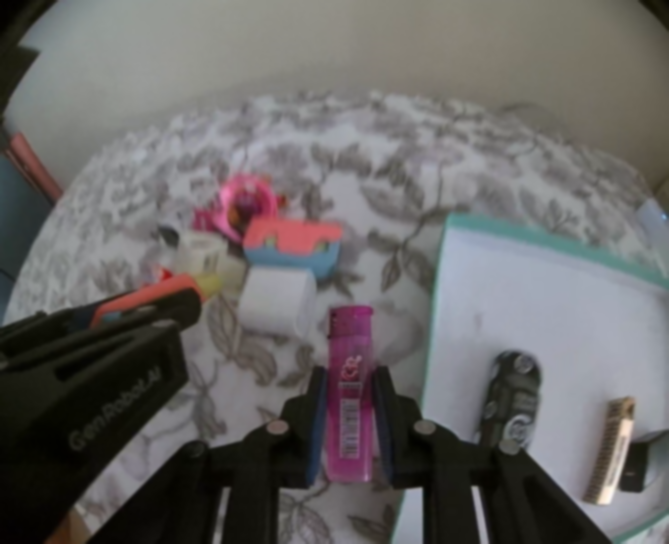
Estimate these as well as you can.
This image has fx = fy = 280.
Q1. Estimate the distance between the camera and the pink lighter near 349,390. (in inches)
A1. 4.4 inches

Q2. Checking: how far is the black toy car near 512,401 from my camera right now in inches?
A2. 4.5 inches

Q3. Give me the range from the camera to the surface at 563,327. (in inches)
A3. 6.0 inches

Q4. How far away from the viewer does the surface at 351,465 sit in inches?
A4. 3.9 inches

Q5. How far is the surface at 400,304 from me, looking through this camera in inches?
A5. 7.3 inches

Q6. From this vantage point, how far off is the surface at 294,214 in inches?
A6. 9.4 inches

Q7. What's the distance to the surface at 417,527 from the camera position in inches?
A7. 4.3 inches

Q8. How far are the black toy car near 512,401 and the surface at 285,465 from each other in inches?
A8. 4.8 inches

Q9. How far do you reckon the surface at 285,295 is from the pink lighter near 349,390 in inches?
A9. 3.0 inches

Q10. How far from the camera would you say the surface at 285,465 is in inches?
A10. 2.5 inches

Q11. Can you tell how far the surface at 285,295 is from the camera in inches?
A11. 6.6 inches

